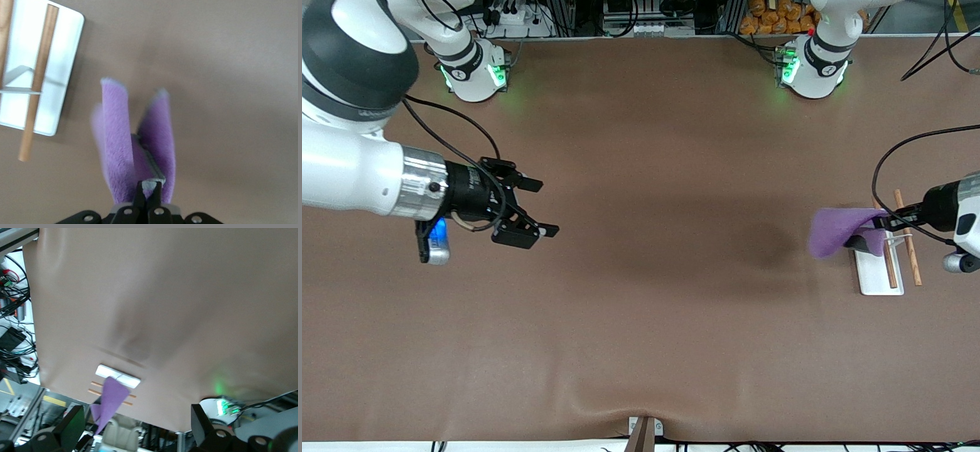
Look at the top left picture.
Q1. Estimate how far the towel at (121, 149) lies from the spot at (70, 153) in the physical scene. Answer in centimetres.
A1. 35 centimetres

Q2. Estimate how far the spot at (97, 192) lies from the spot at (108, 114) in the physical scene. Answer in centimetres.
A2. 40 centimetres

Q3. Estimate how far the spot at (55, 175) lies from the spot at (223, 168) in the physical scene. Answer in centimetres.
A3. 40 centimetres

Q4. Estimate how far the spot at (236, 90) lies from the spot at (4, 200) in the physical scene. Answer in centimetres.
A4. 56 centimetres

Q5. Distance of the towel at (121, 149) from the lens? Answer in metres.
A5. 0.17 metres

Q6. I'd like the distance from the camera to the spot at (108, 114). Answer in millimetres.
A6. 184 millimetres

